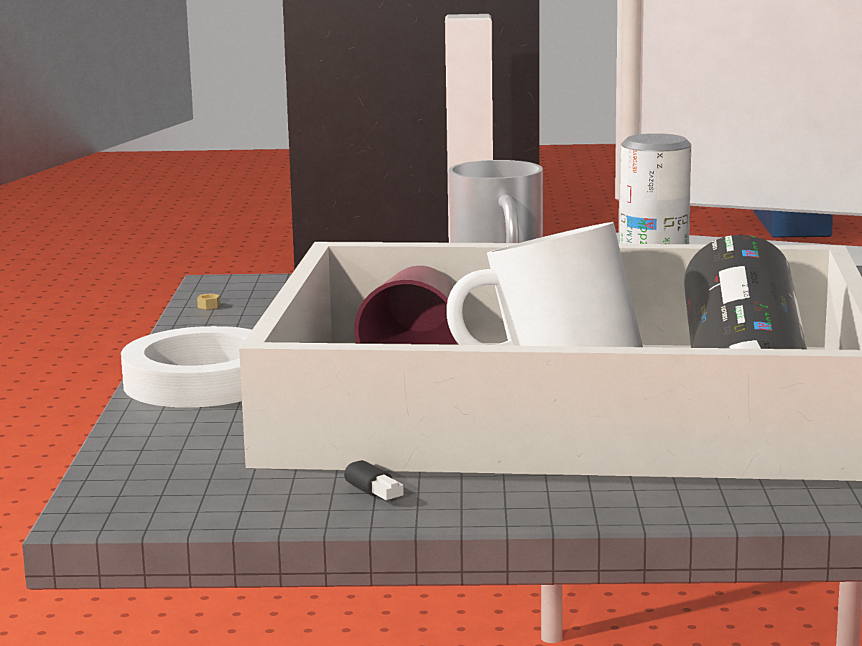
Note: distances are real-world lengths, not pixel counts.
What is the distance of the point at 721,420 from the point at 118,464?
360 mm

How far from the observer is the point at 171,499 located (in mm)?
966

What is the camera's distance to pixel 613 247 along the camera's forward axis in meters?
1.06

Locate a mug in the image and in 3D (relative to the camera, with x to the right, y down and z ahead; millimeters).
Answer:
(556, 292), at (77, -19, 1045)

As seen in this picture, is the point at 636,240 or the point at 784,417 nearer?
the point at 784,417

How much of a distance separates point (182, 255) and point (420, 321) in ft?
10.20

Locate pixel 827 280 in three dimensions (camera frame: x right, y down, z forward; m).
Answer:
(0.280, -0.030, 1.194)

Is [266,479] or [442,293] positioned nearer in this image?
[266,479]

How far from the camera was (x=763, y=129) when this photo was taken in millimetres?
2329

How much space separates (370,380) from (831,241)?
11.310 ft

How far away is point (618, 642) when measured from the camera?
2.22 metres

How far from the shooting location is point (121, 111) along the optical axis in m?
5.75

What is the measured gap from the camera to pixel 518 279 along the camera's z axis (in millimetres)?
1053

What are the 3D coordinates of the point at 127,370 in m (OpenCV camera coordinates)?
(-0.204, 0.032, 1.138)

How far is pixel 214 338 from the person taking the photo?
47.26 inches

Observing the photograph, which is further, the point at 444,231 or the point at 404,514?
the point at 444,231

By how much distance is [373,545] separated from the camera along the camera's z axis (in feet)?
2.99

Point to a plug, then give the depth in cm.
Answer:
(373,480), 96.1 cm

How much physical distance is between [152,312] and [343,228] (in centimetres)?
49.7
